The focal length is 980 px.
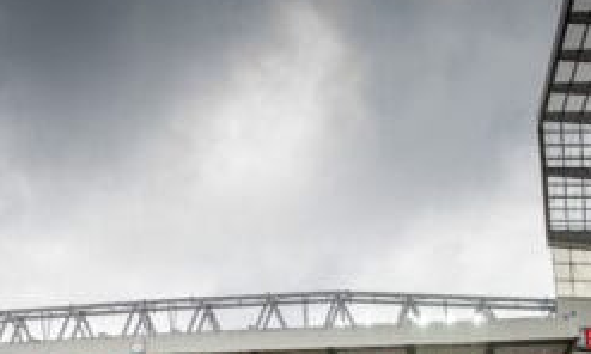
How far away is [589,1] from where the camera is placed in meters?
31.4

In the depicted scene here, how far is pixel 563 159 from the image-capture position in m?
44.2

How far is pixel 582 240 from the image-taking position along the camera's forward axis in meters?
50.3

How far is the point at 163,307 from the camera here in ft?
166

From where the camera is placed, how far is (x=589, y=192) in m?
47.1

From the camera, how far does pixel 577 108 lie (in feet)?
130

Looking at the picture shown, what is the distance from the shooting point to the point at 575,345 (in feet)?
155

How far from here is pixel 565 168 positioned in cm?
4502
